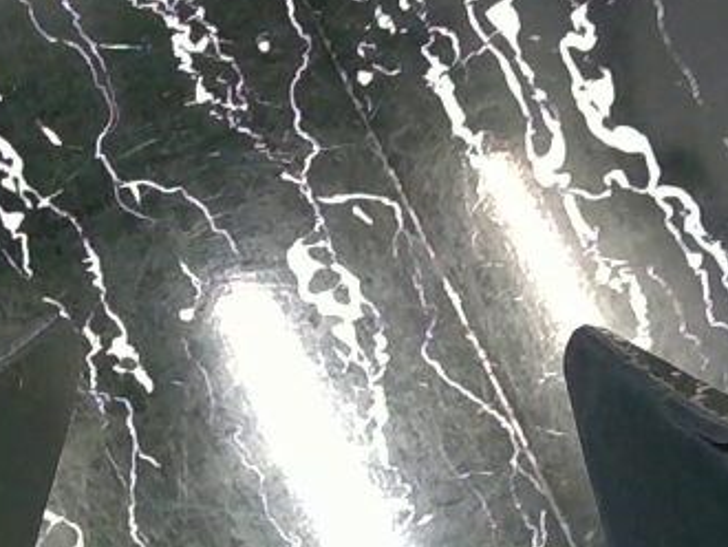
Input: Estimate the camera's range to the surface at <65, 523>. Use cm. Leave out the unit.
Output: 35
Input: If I'm looking through this camera, how far away is the surface at <281, 325>? Use cm. Leave out the unit.
Output: 38
Input: What distance is the surface at <343, 503> from the camera at? Use cm. Leave out the unit.
Output: 38
